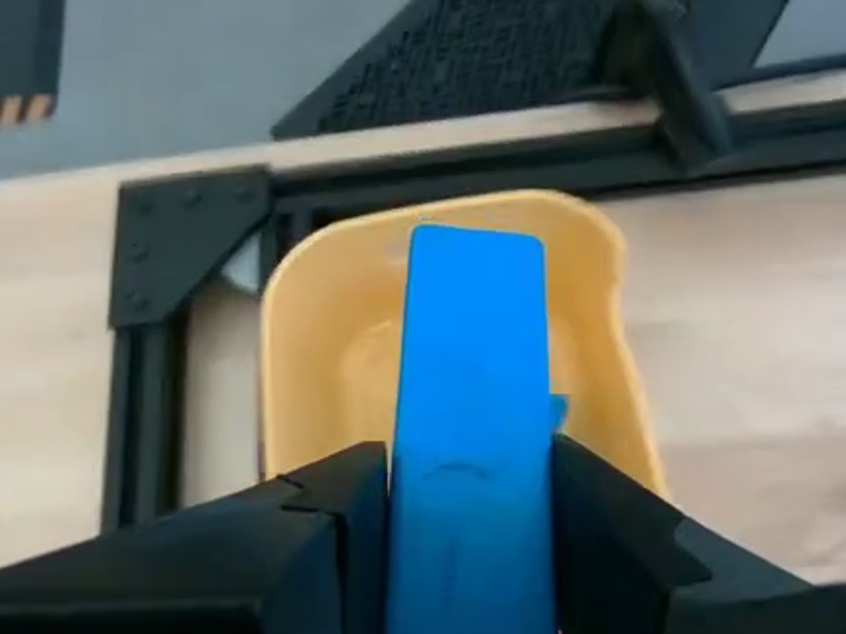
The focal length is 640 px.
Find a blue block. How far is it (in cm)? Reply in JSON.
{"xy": [473, 619], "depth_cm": 8.7}
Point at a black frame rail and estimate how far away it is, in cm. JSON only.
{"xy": [191, 215], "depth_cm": 23.8}
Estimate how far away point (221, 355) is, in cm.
24.7
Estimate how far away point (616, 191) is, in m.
0.248
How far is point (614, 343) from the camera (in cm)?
19.3
